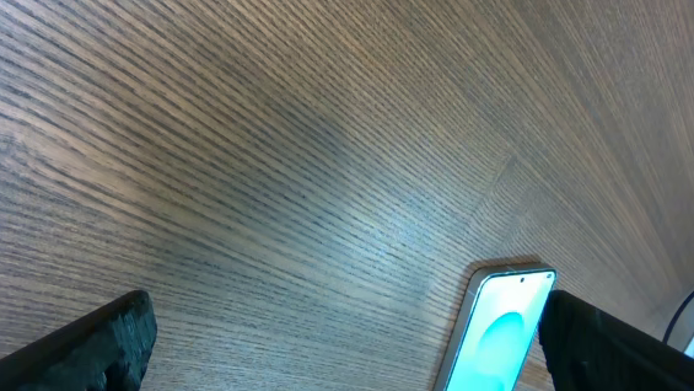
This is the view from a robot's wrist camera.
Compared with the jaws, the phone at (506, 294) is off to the right.
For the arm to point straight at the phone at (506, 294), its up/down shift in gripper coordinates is 8.4 cm down.
